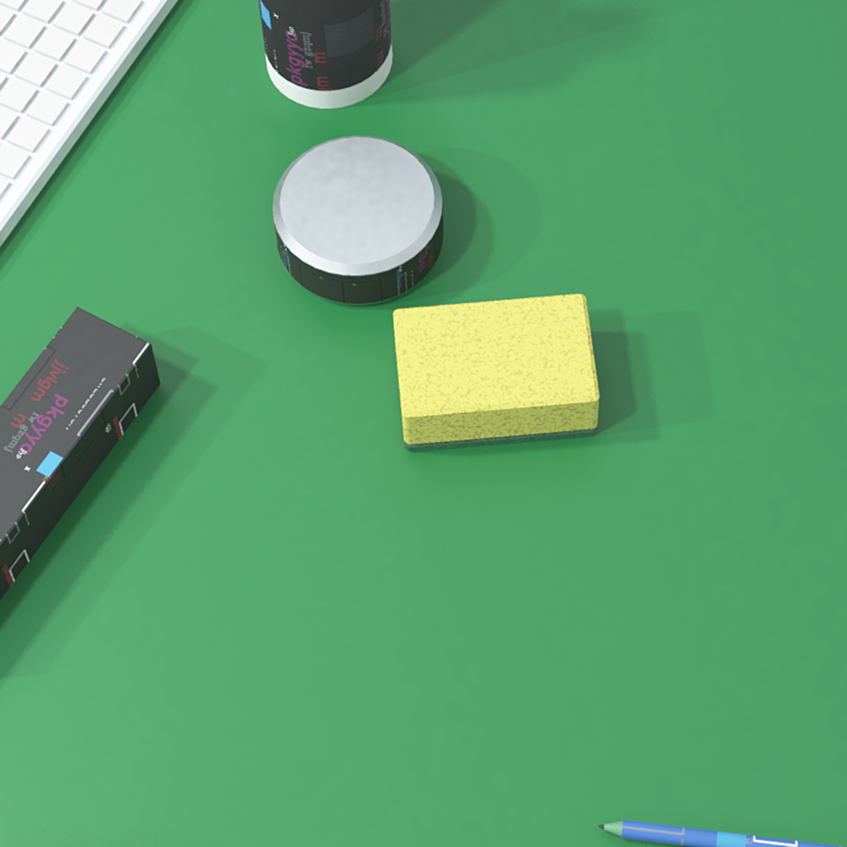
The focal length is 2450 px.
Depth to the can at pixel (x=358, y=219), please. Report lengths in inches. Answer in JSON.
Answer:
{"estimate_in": 47.8}
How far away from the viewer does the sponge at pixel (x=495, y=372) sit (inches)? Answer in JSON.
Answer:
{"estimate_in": 45.9}
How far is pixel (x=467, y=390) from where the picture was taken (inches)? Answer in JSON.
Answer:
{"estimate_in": 45.7}
